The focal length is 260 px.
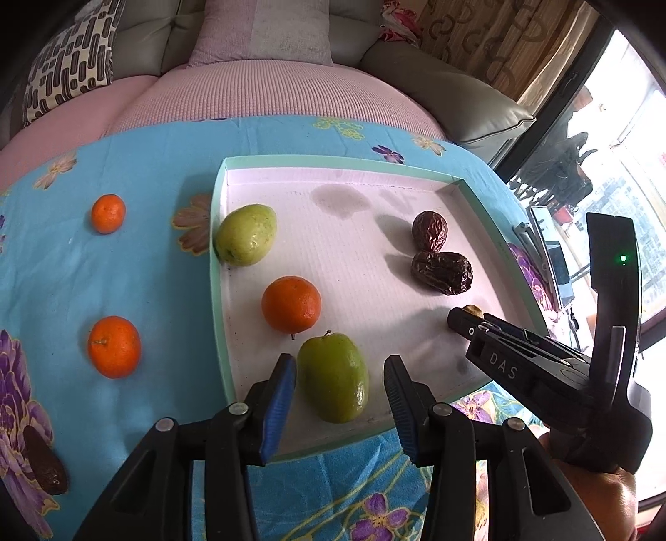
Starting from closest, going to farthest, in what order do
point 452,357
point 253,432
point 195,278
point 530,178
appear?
point 253,432 → point 195,278 → point 452,357 → point 530,178

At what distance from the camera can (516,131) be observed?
45.7cm

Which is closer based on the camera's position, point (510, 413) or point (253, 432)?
point (253, 432)

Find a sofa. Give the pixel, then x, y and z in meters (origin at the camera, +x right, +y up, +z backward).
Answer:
(267, 83), at (-0.133, 0.397, -0.347)

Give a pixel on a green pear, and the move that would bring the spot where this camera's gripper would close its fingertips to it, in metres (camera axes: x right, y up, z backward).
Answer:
[246,239], offset (-0.055, 0.067, -0.016)

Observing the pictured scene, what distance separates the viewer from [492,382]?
18.9 cm

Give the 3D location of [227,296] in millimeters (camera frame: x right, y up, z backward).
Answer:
(-73, -2, -158)

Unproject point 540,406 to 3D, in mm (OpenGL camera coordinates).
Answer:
(87, -49, -76)

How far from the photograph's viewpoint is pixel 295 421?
137 millimetres

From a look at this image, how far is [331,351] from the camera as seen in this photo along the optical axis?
0.127 meters

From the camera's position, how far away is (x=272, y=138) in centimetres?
26.0

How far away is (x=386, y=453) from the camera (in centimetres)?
14.1

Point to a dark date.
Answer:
(44,466)

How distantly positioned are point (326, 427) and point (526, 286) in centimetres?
24.7

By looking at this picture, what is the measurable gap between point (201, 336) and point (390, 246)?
16.9 centimetres

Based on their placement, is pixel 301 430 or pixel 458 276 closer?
pixel 301 430

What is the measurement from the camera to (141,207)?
0.173 m

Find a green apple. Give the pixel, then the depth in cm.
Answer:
(333, 377), 12.0 cm

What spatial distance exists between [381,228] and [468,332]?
12.1 centimetres

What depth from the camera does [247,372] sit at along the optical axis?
0.143 meters

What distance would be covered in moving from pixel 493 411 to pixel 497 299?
0.120 metres
